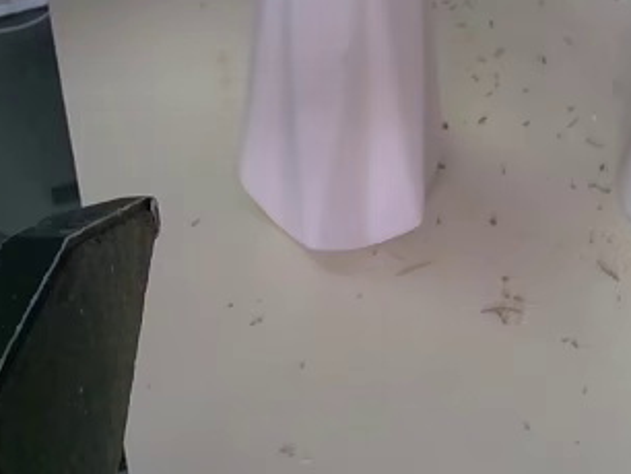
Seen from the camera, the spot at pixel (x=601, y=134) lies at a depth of 14 inches.
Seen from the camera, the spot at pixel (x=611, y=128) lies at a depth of 14 inches.
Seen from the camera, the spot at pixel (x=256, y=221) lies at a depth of 13 inches.
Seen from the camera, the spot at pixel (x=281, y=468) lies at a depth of 11 inches.
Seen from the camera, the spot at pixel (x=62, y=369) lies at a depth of 3 inches.
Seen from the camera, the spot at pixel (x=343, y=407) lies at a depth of 11 inches.
